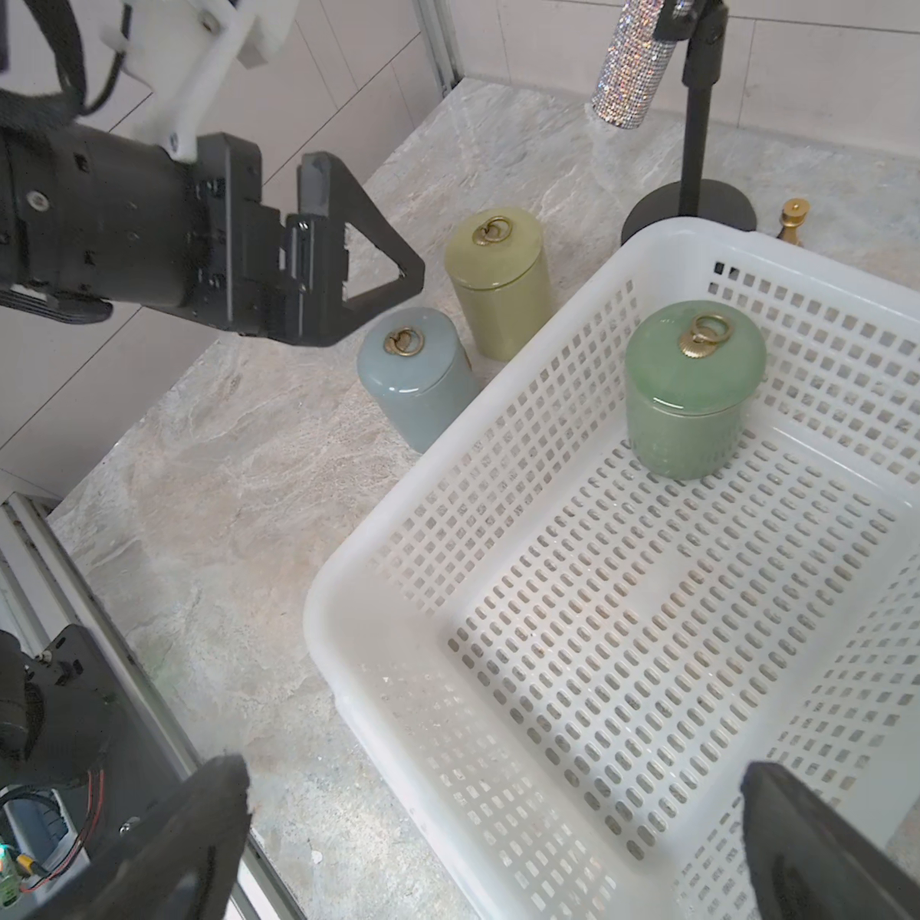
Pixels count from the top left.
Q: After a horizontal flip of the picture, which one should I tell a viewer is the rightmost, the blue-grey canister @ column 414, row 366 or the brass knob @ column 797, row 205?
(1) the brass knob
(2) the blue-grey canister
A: 2
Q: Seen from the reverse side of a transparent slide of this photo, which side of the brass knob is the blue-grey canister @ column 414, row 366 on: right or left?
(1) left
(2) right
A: 2
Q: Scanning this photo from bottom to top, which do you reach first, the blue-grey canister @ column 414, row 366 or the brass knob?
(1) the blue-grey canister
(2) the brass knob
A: 1
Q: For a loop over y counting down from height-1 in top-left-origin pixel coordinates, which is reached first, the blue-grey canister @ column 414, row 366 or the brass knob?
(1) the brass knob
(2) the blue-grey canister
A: 2
